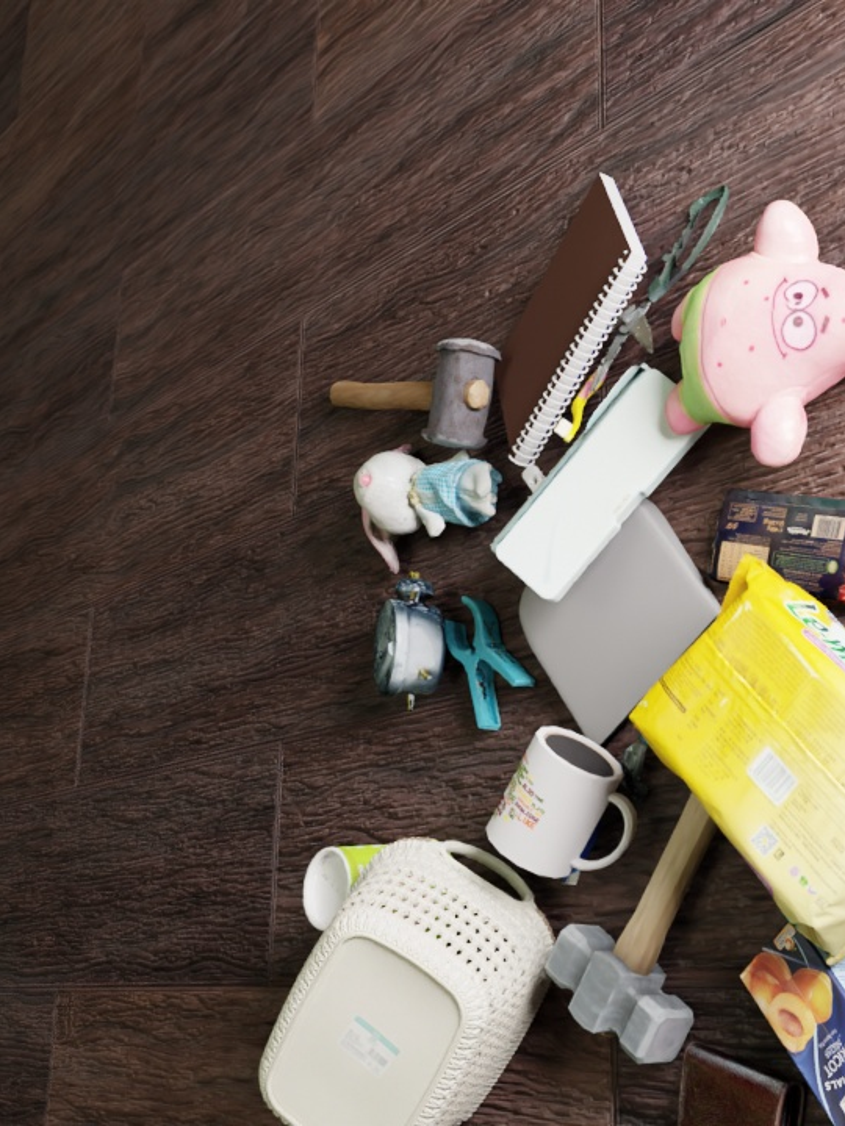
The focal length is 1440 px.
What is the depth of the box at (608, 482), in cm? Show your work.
Edge pixels: (674, 385), (515, 576)
Real size across the view ≈ 20.1 cm
Size in the image = sqrt((674 - 515)^2 + (576 - 385)^2) = 249 px
Distance = focal length * real size / size in the image = 1440 * 20.1 / 249 = 116.2 cm
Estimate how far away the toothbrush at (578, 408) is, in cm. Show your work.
Edge pixels: (599, 378), (560, 439)
Real size across the view ≈ 6.0 cm
Size in the image = sqrt((599 - 560)^2 + (439 - 378)^2) = 72 px
Distance = focal length * real size / size in the image = 1440 * 6.0 / 72 = 120.0 cm
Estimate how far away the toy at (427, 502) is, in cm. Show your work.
Edge pixels: (366, 538), (492, 465)
Real size across the view ≈ 13.5 cm
Size in the image = sqrt((492 - 366)^2 + (538 - 465)^2) = 146 px
Distance = focal length * real size / size in the image = 1440 * 13.5 / 146 = 133.2 cm
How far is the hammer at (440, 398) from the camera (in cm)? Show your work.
Edge pixels: (329, 394), (495, 394)
Real size across the view ≈ 16.3 cm
Size in the image = 495 - 329 = 166 px
Distance = focal length * real size / size in the image = 1440 * 16.3 / 166 = 141.4 cm
